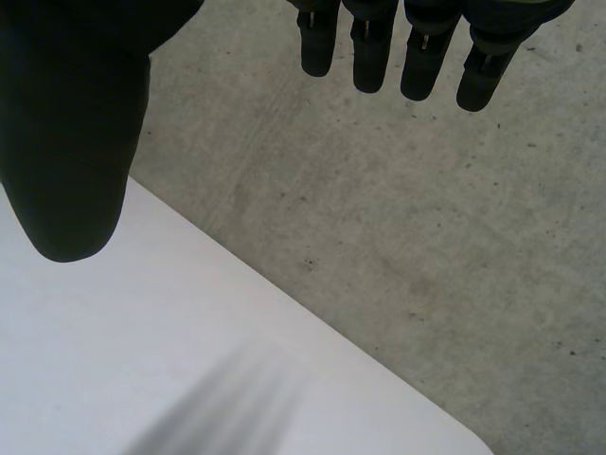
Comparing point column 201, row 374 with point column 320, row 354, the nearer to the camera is point column 201, row 374.
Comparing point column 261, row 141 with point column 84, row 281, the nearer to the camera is point column 84, row 281.
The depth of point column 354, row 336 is 27.0 inches.
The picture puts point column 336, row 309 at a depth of 27.1 inches.
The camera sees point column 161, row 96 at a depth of 29.3 inches.
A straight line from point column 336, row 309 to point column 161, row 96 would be 21.3 inches long.
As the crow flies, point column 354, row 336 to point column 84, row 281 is 18.1 inches.
